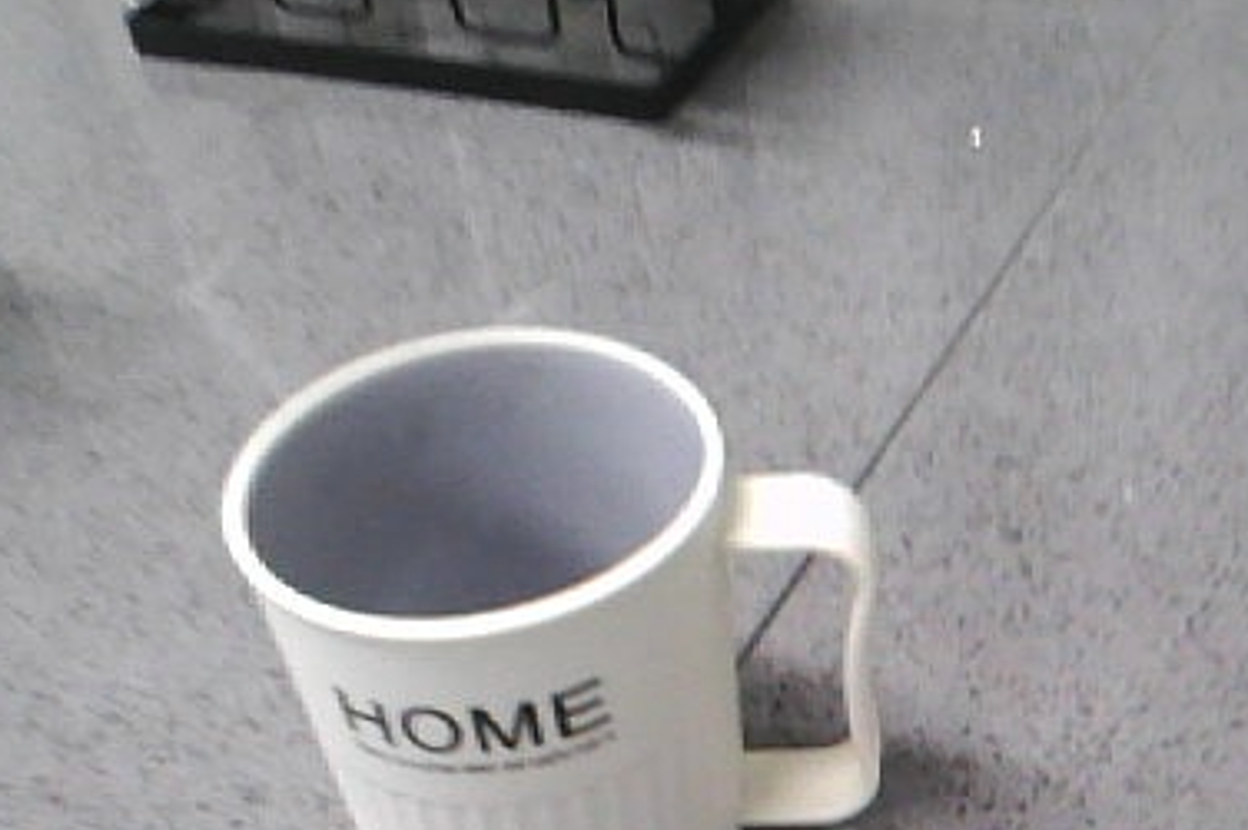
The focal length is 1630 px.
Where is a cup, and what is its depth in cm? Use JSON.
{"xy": [482, 526], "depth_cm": 31.1}
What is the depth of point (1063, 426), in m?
0.426
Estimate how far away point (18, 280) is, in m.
0.508
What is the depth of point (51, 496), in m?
0.429
